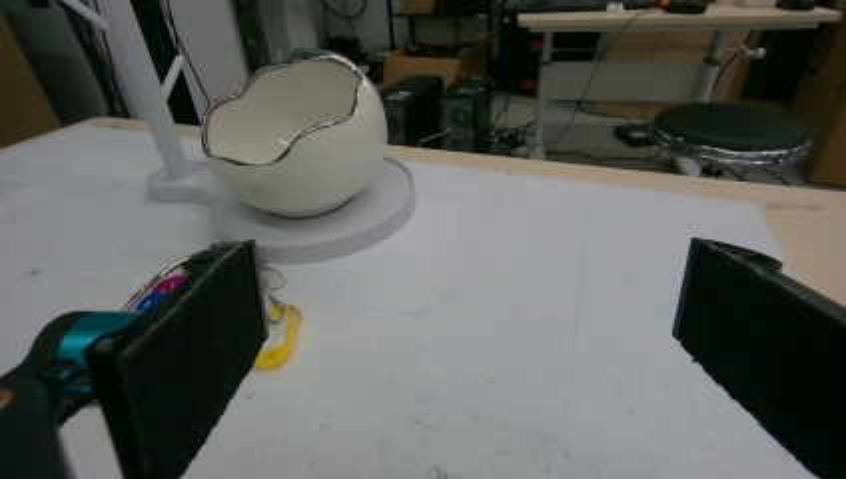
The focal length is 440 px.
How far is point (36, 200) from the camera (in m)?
0.408
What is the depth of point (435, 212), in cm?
35.4
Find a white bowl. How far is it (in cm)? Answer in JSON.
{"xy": [306, 90], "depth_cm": 35.0}
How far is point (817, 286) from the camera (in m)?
0.267
